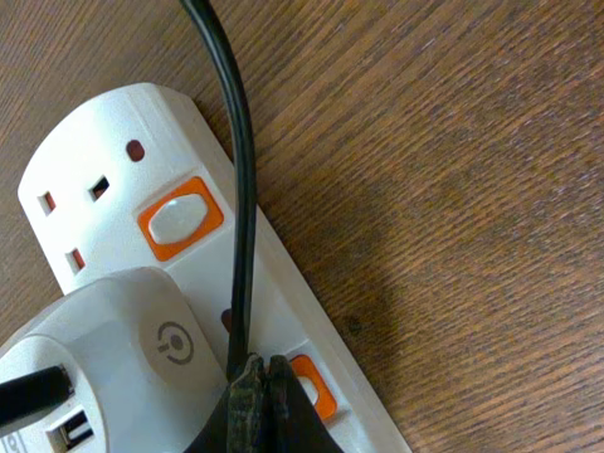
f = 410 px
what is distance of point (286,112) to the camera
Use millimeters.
122 mm
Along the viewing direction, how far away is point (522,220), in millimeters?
100 mm
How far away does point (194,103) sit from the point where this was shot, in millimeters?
131 mm
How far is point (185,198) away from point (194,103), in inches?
1.5 in
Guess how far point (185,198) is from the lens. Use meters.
0.110 m
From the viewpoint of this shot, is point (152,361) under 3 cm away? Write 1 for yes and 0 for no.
0
